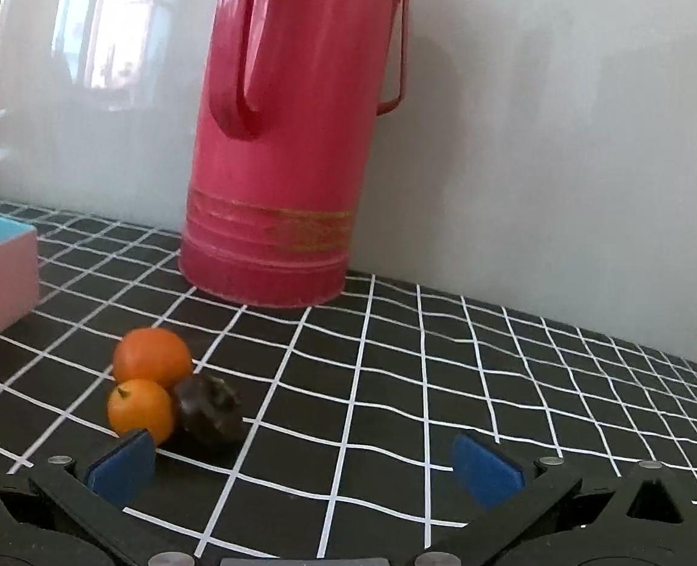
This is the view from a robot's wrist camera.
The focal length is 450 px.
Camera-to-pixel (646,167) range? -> Estimated at 420 mm.
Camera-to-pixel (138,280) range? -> Estimated at 342 mm.
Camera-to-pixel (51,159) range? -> Estimated at 472 mm.
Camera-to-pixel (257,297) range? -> Estimated at 344 mm.
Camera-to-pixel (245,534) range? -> Estimated at 159 mm.
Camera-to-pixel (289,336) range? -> Estimated at 313 mm.
